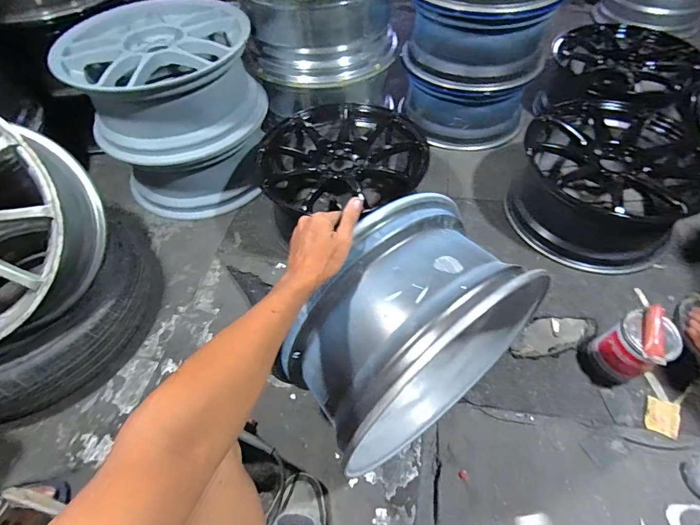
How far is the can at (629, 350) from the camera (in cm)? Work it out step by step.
Endpoints: (586, 375), (673, 323)
Real size: about 20.4 cm
Size in the image = sqrt((673 - 586)^2 + (375 - 323)^2) = 101 px
Focal length: about 410 px
Depth = focal length * real size / size in the image = 410 * 20.4 / 101 = 82.8 cm
